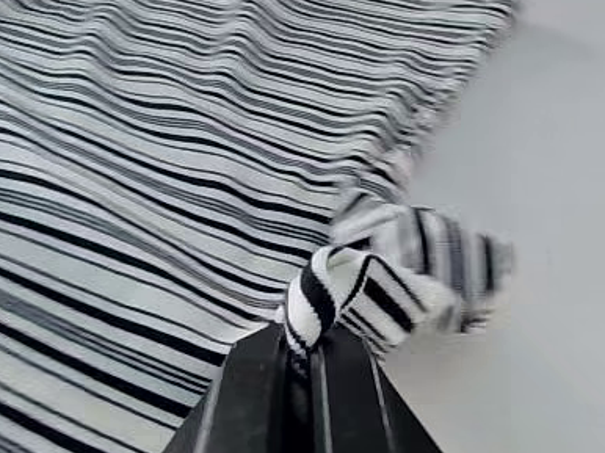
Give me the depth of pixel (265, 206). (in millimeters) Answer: Roughly 184mm from the viewpoint.
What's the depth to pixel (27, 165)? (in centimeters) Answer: Close to 20.4cm.
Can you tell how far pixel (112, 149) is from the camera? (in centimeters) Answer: The camera is 21.1cm from pixel (112, 149).
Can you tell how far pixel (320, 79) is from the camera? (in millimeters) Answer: 256mm from the camera.
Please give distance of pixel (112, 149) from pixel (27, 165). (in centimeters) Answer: Straight line: 3.4cm.
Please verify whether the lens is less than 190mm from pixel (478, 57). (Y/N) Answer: N
